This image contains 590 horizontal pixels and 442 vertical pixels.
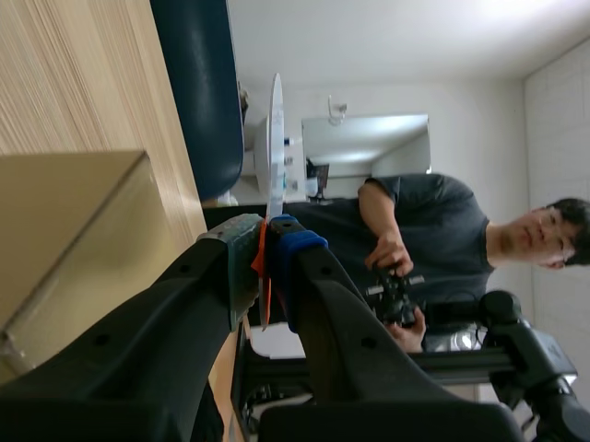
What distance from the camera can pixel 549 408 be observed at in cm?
74.7

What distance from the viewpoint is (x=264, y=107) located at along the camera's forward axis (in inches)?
108.36

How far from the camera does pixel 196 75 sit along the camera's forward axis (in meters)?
0.524

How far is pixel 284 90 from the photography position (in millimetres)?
2756

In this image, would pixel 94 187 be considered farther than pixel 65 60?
No

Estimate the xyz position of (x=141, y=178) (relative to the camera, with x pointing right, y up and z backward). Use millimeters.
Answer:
(-65, 17, -147)

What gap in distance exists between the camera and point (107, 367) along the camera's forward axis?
57mm

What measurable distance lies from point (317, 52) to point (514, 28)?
108.3cm

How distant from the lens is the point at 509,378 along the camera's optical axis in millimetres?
825

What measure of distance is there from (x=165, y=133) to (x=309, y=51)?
75.55 inches

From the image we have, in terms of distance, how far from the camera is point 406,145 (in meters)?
3.053

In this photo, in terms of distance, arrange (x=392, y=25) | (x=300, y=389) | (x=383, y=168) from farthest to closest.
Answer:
(x=383, y=168)
(x=392, y=25)
(x=300, y=389)

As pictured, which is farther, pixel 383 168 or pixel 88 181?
pixel 383 168

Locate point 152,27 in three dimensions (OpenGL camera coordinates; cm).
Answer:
(-17.7, 23.0, -42.7)

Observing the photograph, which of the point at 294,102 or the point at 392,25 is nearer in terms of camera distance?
the point at 392,25

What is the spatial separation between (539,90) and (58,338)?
3.094m

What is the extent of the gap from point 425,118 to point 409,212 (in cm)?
187.4

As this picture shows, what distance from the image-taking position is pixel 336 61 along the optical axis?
2294 millimetres

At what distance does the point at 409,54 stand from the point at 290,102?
936 millimetres

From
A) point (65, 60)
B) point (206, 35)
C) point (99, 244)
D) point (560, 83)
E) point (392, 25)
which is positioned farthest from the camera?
point (560, 83)

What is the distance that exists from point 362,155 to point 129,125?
3.023 meters

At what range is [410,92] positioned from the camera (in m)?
2.696

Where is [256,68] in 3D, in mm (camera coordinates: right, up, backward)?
(-289, 993, -2369)
